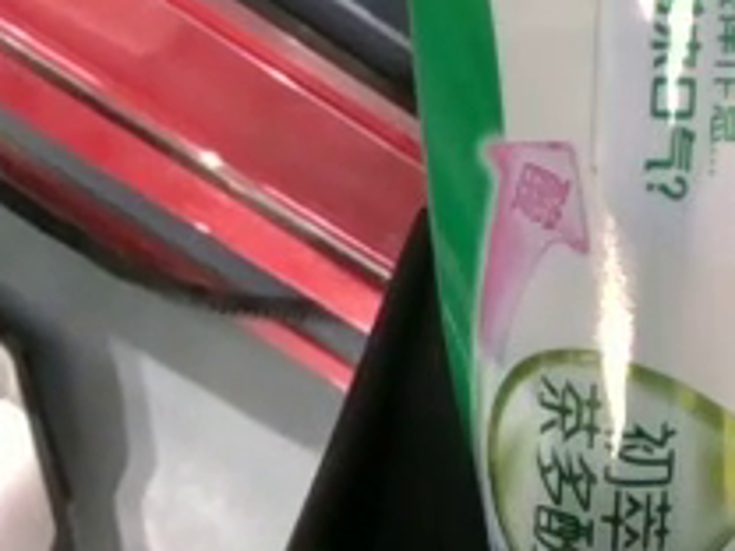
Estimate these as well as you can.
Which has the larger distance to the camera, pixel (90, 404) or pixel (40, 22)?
I'd go with pixel (90, 404).
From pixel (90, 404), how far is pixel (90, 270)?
That's roughly 11.9 cm.
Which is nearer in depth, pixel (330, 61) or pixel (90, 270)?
Pixel (330, 61) is nearer.
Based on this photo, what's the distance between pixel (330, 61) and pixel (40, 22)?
approx 6.1 cm
